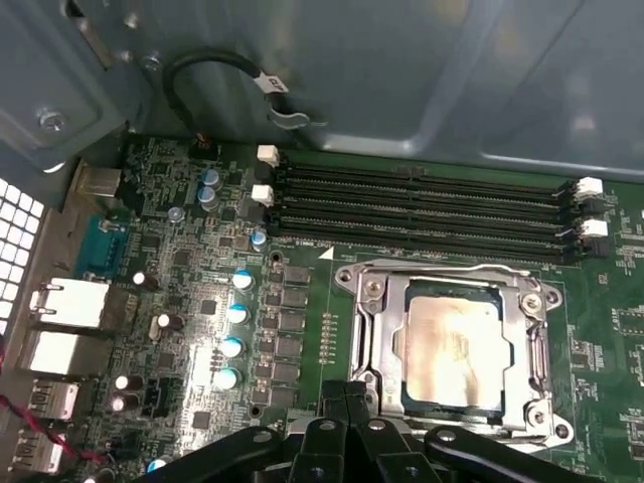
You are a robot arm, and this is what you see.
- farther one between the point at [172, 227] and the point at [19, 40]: the point at [172, 227]
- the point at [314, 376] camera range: 16.7 cm
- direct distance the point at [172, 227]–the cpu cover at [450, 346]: 13.4 cm
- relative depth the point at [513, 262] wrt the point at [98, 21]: 6.2 cm
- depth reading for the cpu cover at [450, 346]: 16.5 cm
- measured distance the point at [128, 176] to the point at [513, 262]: 18.4 cm
